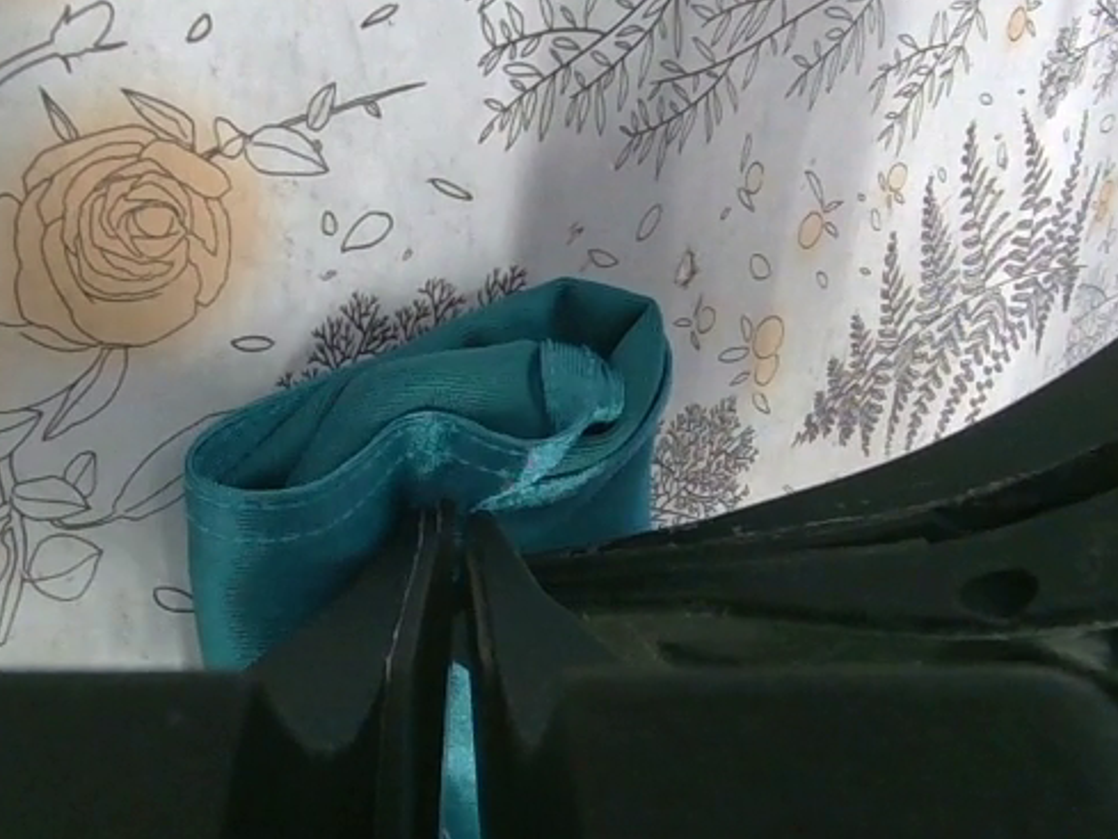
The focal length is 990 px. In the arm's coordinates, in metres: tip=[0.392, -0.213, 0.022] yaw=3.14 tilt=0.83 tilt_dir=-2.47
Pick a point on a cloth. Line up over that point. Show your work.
Cloth: at (497, 419)
Where the gripper would land: (408, 495)
Gap right in the picture: about 0.001 m
Gap up in the picture: about 0.020 m
Picture right, in the arm's axes = (cos(yaw), sin(yaw)) = (cos(3.14), sin(3.14)) = (-1.000, 0.002)
Picture up, in the arm's axes = (-sin(yaw), cos(yaw)) = (-0.002, -1.000)
Move = gap right * picture right + gap up * picture up = 0.001 * (-1.000, 0.002) + 0.020 * (-0.002, -1.000) = (-0.001, -0.020) m
Goal = tip + move = (0.392, -0.213) + (-0.001, -0.020) = (0.391, -0.233) m
Distance to move = sqrt((-0.001)^2 + (-0.020)^2) = 0.02002 m
Lined up to begin with (within 0.02 m)? 0.02002 >= 0.02, so no
